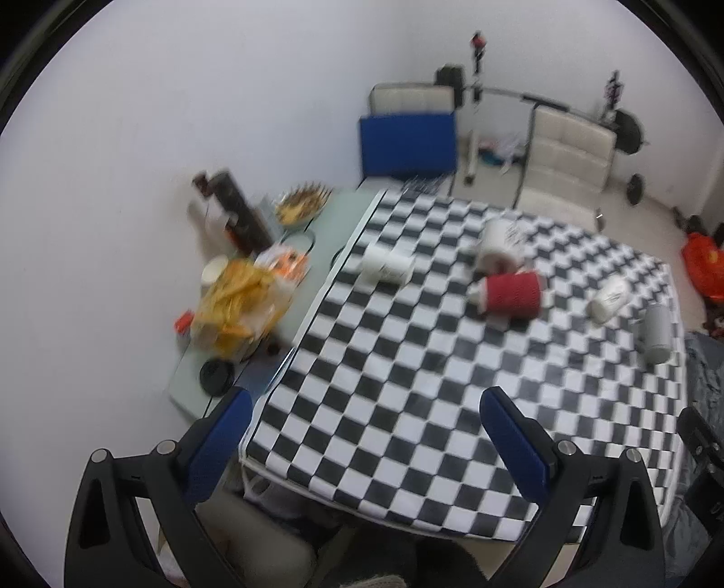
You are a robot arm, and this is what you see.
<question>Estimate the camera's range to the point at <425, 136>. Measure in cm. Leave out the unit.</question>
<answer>114.7</answer>
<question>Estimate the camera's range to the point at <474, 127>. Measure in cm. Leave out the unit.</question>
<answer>180.7</answer>
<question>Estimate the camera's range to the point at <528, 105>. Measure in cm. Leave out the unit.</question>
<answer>143.2</answer>
